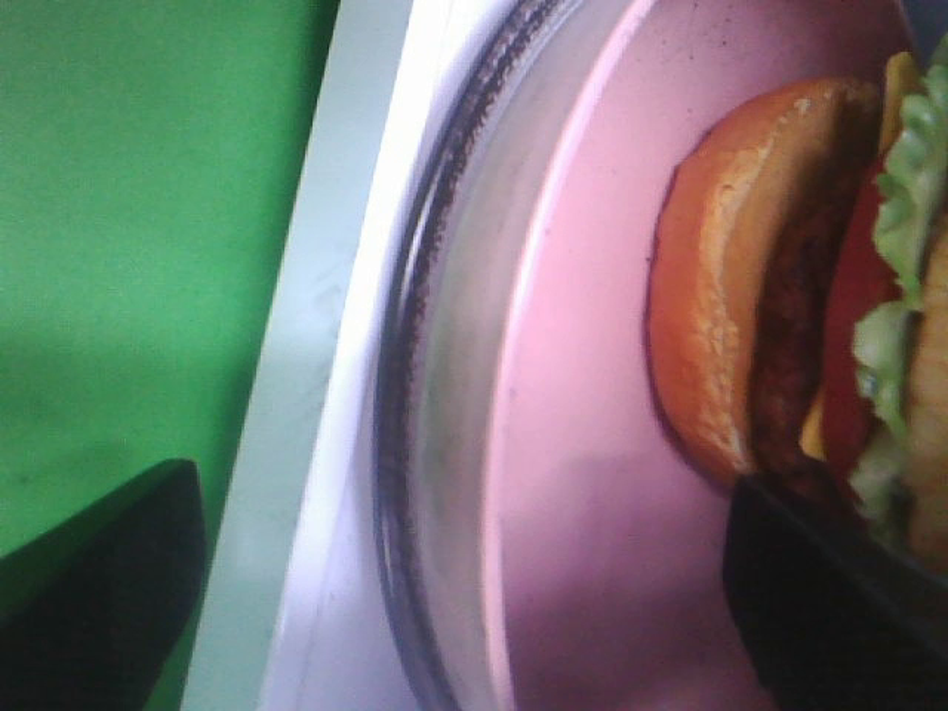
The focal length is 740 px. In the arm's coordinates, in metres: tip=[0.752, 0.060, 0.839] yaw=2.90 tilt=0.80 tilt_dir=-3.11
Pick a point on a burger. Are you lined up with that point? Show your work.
Burger: at (797, 285)
Where the gripper would land if it went straight down: (388, 484)
Gap right in the image ~ 0.069 m
Gap up in the image ~ 0.035 m
Image right, in the arm's axes = (cos(yaw), sin(yaw)) = (cos(2.90), sin(2.90)) = (-0.971, 0.239)
Image up, in the arm's axes = (-sin(yaw), cos(yaw)) = (-0.239, -0.971)
Move = gap right * image right + gap up * image up = 0.069 * (-0.971, 0.239) + 0.035 * (-0.239, -0.971) = (-0.075, -0.017) m
Target = tip + move = (0.752, 0.060) + (-0.075, -0.017) = (0.677, 0.043) m
Length of the move = sqrt((-0.075)**2 + (-0.017)**2) = 0.077 m
Lined up (within 0.02 m)? 0.077 >= 0.02, so no
